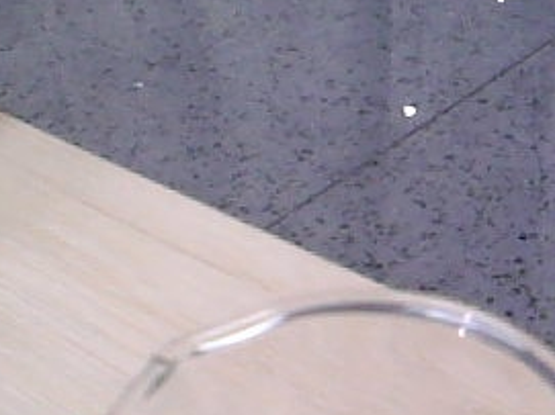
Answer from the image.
Question: Need depth of the spot at (x=21, y=362) from the camera.
Options: 13.9 cm | 27.3 cm | 19.5 cm
Answer: 19.5 cm

Question: How much more depth does the spot at (x=431, y=35) have than the spot at (x=381, y=262)?
Options: 45.2 cm | 22.9 cm | 89.0 cm | 11.6 cm
Answer: 11.6 cm

Question: please estimate depth for the spot at (x=56, y=111)
Options: 57.5 cm | 32.5 cm
Answer: 32.5 cm

Question: From the viewpoint of this shot, is the spot at (x=390, y=324) under 20 cm away?
Options: No | Yes
Answer: Yes

Question: I need to know if the spot at (x=480, y=205) is closer than 40 cm to the camera.
Options: Yes | No
Answer: Yes

Question: Tell me if the spot at (x=529, y=391) is beyond 5.2 cm from the camera.
Options: Yes | No
Answer: Yes

Question: I want to know how far the spot at (x=431, y=35) is from the spot at (x=480, y=205).
Options: 11.6 cm | 42.4 cm | 27.5 cm | 17.9 cm
Answer: 11.6 cm

